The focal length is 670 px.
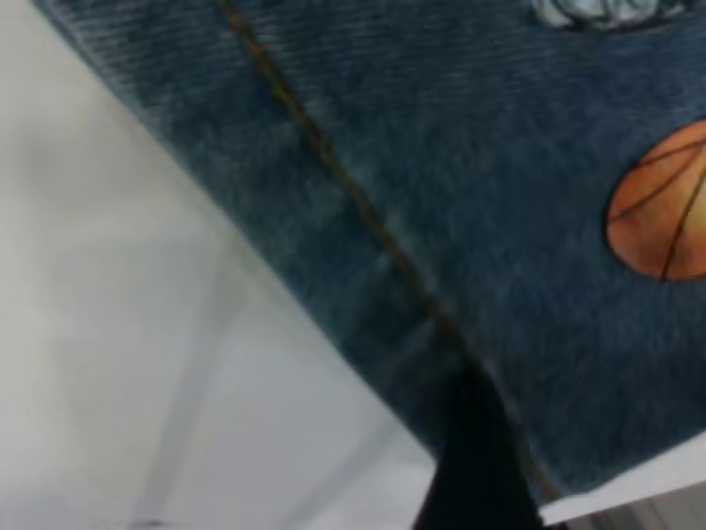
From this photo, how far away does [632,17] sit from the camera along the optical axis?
0.094m

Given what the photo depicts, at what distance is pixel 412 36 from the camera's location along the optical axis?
0.091m

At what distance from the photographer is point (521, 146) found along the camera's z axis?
3.93 inches

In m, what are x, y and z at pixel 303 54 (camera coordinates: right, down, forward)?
(-0.008, -0.029, 0.091)

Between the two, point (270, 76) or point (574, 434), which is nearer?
point (270, 76)

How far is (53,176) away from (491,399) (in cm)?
7.6

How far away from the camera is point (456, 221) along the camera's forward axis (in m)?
0.104

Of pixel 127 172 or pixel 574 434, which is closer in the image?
pixel 127 172

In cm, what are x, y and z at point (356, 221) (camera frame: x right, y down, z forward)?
(0.0, -0.8, 10.2)

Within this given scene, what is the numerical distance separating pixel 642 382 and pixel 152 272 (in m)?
0.087

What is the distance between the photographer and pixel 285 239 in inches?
4.03

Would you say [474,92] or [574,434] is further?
[574,434]

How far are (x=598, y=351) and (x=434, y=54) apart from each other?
0.059 m

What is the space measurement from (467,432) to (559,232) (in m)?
0.035

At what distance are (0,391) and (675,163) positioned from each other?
112 millimetres

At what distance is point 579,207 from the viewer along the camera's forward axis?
4.16 inches

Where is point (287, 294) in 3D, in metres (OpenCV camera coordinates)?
(-0.012, 0.003, 0.108)

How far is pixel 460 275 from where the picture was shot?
0.108 m

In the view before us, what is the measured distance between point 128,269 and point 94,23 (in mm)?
35

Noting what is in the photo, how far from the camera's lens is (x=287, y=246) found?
0.338 ft

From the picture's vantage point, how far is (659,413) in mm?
125
